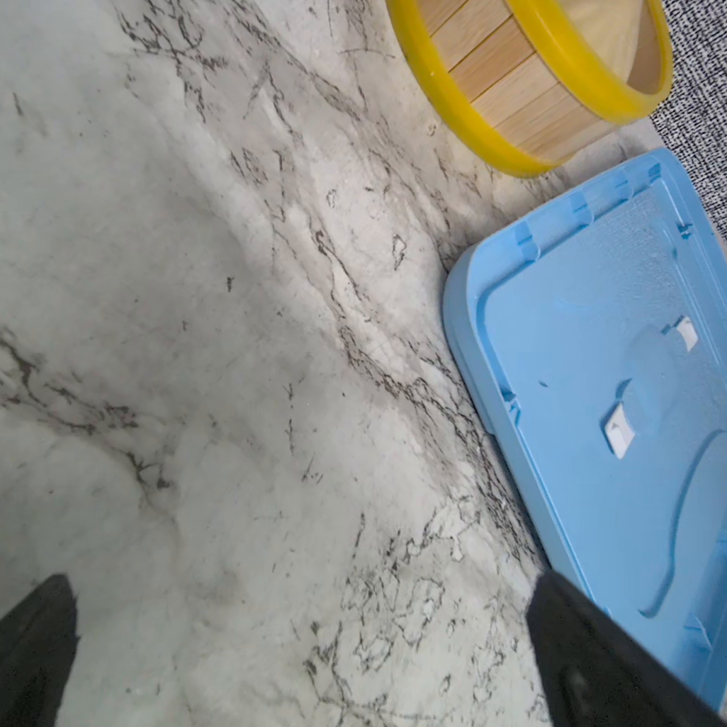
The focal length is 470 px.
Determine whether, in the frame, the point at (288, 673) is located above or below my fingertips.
The point at (288, 673) appears below the fingertips in the frame.

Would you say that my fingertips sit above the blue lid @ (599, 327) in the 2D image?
No.

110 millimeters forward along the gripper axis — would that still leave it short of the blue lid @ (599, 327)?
yes

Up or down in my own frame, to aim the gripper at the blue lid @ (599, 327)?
It's down.

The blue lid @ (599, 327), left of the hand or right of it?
I'd say right.

